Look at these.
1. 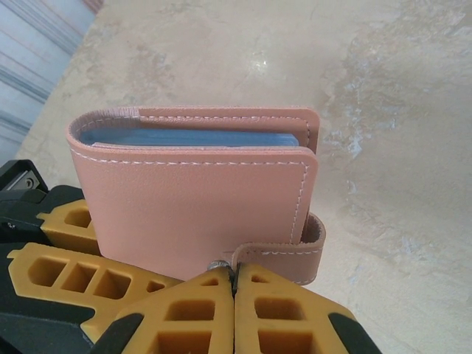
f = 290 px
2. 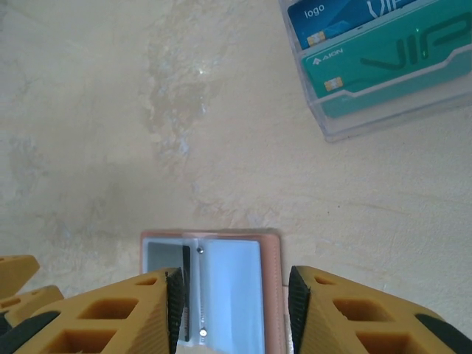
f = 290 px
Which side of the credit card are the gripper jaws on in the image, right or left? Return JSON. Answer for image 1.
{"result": "right"}

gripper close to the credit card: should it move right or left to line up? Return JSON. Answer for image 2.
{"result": "right"}

